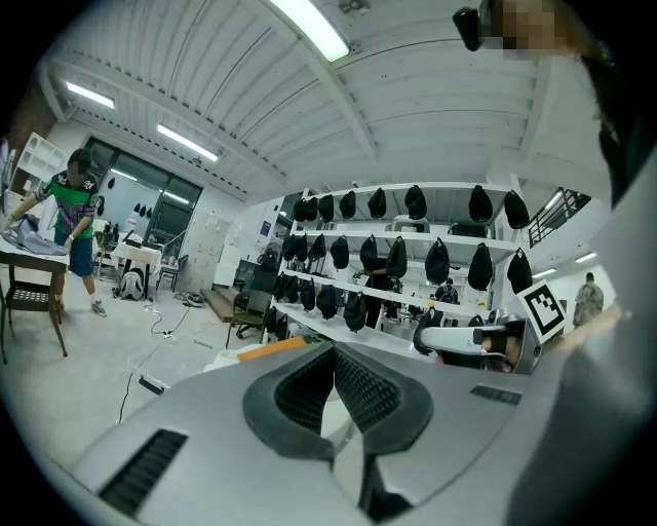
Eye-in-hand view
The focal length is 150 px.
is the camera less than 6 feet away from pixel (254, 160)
no
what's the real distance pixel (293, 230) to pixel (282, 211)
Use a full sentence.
The vector from pixel (293, 230) to pixel (282, 211) has a length of 15 feet.
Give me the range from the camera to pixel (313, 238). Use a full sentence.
By my estimate, pixel (313, 238) is 5 feet from the camera.
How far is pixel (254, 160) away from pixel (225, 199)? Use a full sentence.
A straight line from pixel (254, 160) to pixel (225, 199) would be 6 feet long.
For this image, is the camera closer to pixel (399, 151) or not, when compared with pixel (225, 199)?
yes
